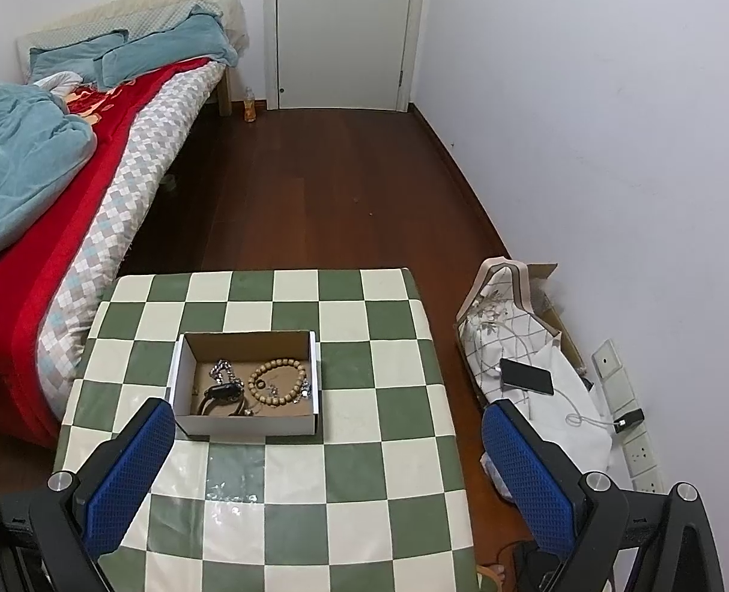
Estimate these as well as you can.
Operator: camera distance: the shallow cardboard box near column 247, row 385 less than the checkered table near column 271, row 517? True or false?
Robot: False
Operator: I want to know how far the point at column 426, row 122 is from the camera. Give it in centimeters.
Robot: Roughly 205 cm.
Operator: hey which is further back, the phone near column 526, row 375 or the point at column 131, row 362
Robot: It's the phone near column 526, row 375.
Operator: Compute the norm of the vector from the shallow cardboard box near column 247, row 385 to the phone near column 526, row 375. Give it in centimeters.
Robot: That's roughly 65 cm.
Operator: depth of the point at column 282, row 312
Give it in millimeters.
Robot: Its depth is about 577 mm.
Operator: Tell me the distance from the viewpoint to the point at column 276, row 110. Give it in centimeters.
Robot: I'd estimate 214 cm.
